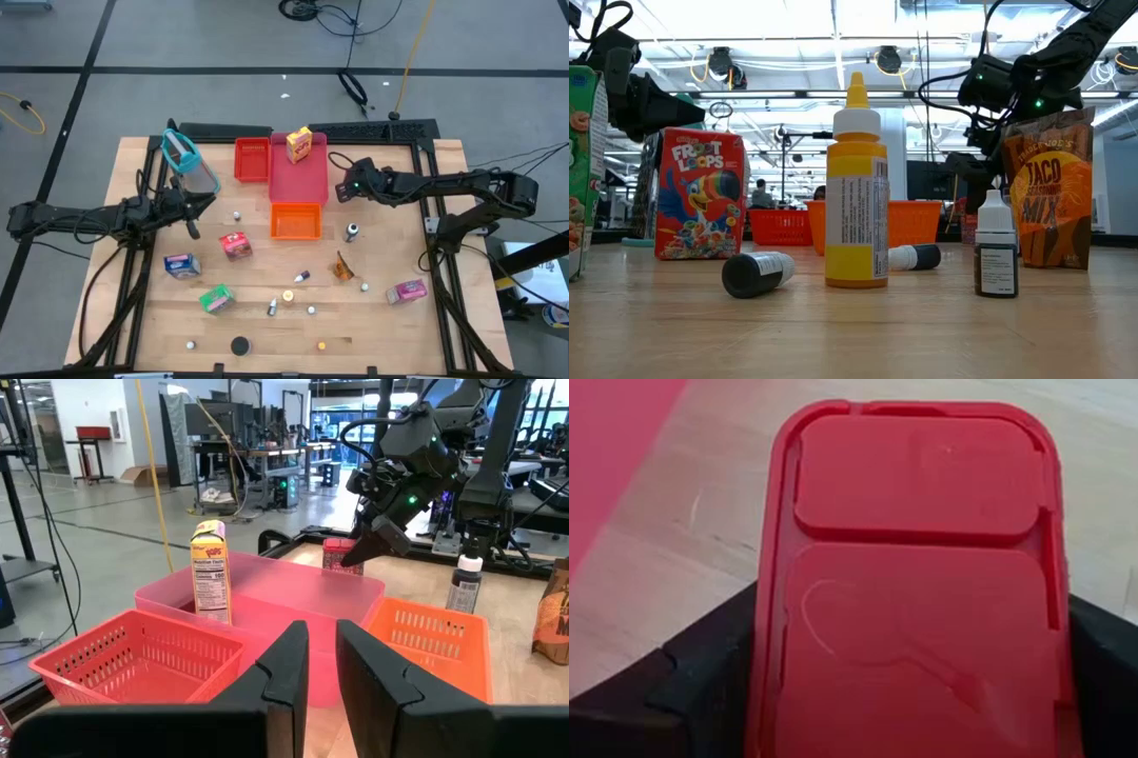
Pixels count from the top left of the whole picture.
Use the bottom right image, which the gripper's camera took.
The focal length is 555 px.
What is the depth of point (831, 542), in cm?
8.7
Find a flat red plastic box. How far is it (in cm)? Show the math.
Position in the image: (916, 605)
Edges: (757, 604), (1066, 604)
Apparent span = 1066 − 757 = 309 px
Real span ≈ 4.7 cm
Distance = focal length × real span / apparent span = 555 × 4.7 / 309 = 8.4 cm
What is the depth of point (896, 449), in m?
0.091
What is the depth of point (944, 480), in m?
0.089
